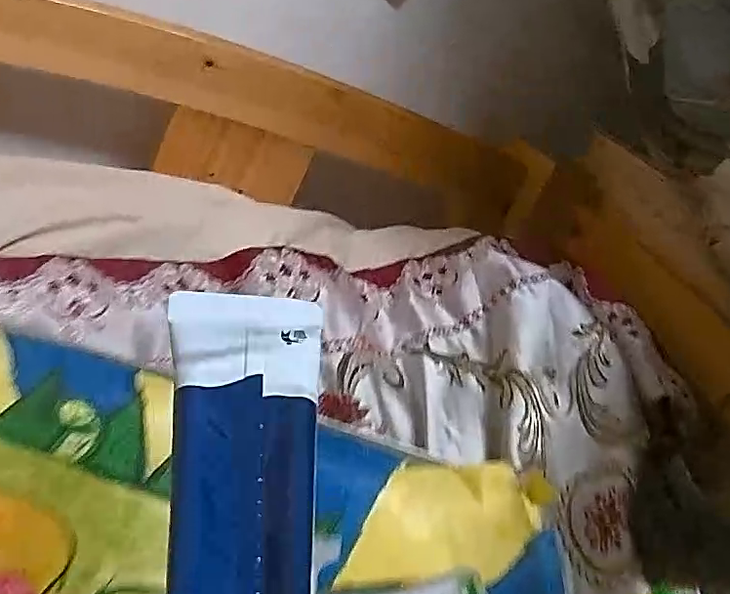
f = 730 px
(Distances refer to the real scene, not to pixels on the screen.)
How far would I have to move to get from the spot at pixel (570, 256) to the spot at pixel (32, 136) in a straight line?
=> 46.5 cm
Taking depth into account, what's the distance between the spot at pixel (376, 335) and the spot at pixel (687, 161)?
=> 29.5 cm
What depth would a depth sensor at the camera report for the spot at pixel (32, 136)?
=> 47.6 cm
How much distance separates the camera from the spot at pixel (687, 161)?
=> 53.8 cm
